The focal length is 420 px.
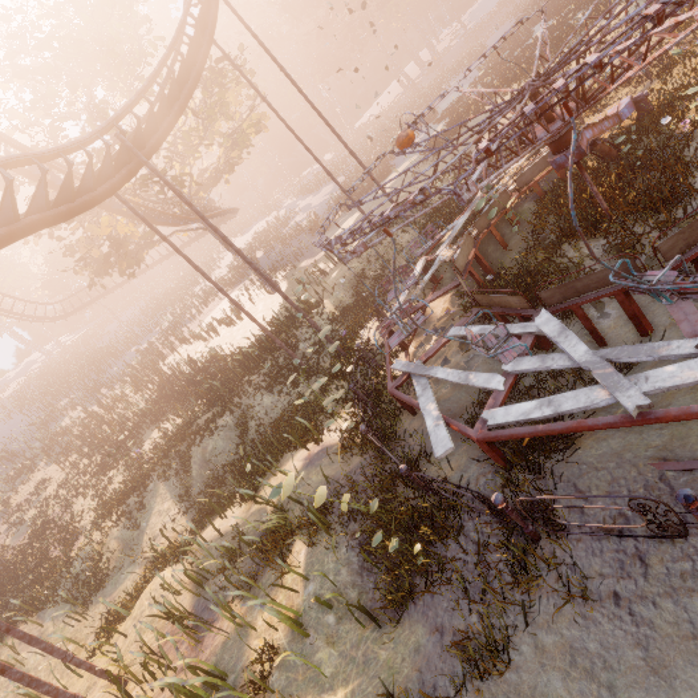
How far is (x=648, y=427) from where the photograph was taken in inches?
231

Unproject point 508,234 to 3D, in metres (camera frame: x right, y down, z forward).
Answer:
(4.68, -3.36, 12.21)

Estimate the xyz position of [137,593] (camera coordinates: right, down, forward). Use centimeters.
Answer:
(-619, 715, 1281)

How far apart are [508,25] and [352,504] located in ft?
211

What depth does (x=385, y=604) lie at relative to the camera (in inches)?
261

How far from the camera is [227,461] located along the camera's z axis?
1617cm

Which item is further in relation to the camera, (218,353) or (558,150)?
(218,353)

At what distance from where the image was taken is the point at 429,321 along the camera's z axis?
13125 millimetres

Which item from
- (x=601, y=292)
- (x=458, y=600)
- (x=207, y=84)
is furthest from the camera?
(x=207, y=84)

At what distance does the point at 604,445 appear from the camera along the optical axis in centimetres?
598

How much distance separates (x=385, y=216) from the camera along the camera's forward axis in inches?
209

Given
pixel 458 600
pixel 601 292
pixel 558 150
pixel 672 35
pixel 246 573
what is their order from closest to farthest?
pixel 672 35
pixel 458 600
pixel 601 292
pixel 558 150
pixel 246 573

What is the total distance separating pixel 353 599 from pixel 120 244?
2198cm

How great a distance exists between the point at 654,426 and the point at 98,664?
13.7 meters

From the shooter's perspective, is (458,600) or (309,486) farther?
(309,486)

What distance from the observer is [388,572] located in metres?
7.16

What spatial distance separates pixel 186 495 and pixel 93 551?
3904mm

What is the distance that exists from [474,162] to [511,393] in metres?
5.13

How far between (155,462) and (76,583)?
16.3ft

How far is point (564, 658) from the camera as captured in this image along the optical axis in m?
4.58

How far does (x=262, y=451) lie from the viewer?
14.6 metres

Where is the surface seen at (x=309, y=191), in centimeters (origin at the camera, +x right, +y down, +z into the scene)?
(-454, -1846, 4918)

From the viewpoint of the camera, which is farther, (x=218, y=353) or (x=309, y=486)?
(x=218, y=353)
